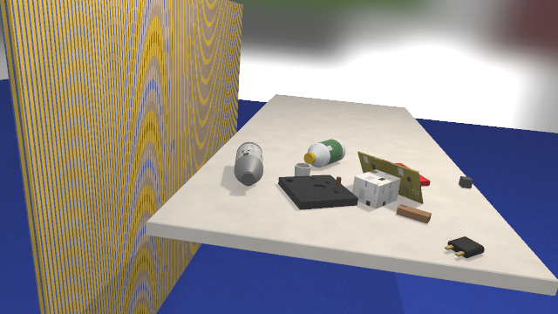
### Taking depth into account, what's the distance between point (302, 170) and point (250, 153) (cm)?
Approximately 13 cm

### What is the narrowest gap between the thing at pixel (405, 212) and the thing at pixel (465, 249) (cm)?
Approximately 8 cm

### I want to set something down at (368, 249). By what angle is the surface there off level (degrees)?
Approximately 2 degrees

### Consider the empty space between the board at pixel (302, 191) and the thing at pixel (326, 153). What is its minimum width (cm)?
Approximately 7 cm

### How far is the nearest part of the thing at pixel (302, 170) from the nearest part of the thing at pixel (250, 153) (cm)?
Approximately 8 cm

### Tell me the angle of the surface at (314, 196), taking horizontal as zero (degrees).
Approximately 1 degree

